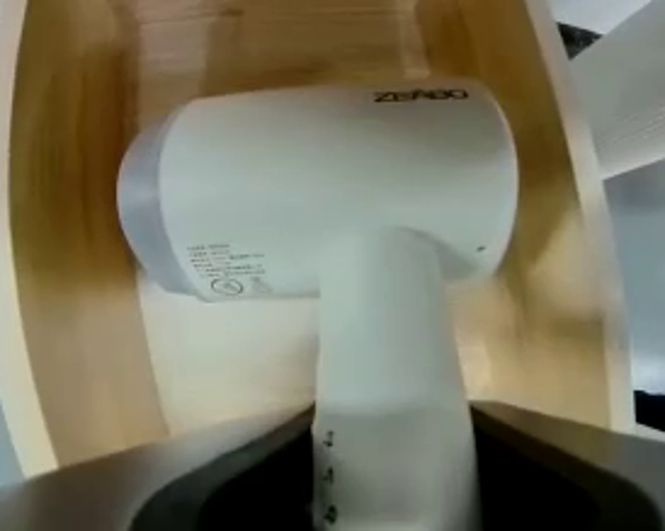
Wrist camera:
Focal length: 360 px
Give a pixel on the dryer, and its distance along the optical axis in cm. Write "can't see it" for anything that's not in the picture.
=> column 328, row 192, 9.8 cm
